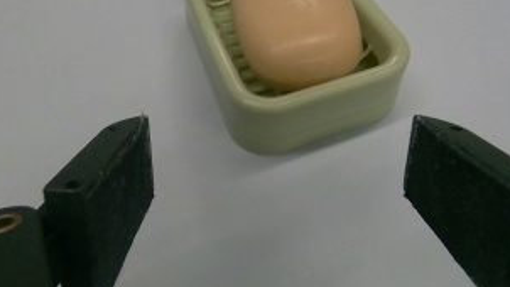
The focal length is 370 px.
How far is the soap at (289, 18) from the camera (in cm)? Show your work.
Real size ~ 5.7 cm
Edge pixels: (236, 34), (352, 1)
Size in the image = sqrt((352 - 236)**2 + (34 - 1)**2) = 121 px
Distance from the camera = focal length * real size / size in the image = 370 * 5.7 / 121 = 17.4 cm
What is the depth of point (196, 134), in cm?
18.3
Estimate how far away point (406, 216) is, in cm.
15.1
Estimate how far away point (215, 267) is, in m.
0.146
